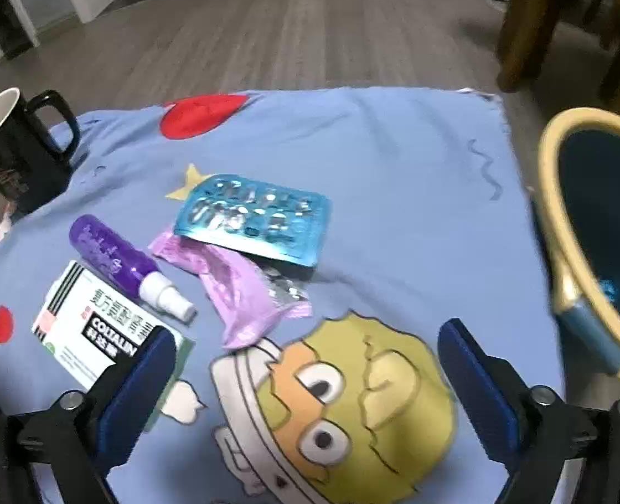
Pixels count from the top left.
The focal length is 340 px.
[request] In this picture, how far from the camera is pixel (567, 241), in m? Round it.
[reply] 0.18 meters.
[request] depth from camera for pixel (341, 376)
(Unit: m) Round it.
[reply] 0.19 meters.
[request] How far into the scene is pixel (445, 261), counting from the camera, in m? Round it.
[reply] 0.21 meters or so.
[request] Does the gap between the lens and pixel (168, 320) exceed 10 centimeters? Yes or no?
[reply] yes
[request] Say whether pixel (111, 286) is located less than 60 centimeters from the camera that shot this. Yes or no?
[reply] yes
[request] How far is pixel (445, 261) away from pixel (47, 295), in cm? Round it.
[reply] Close to 31 centimeters.
